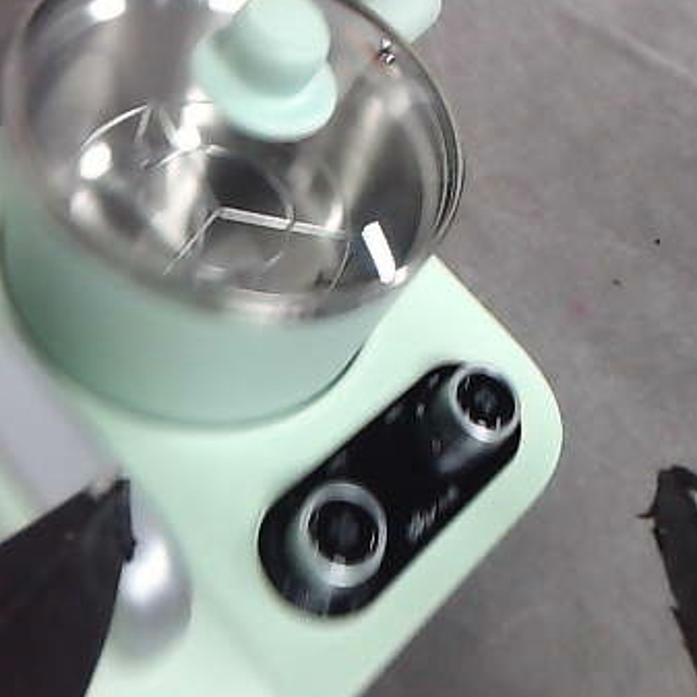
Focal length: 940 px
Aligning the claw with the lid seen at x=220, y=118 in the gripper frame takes 5.7 centimetres left and 1.3 centimetres up.
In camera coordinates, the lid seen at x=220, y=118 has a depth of 30.3 centimetres.
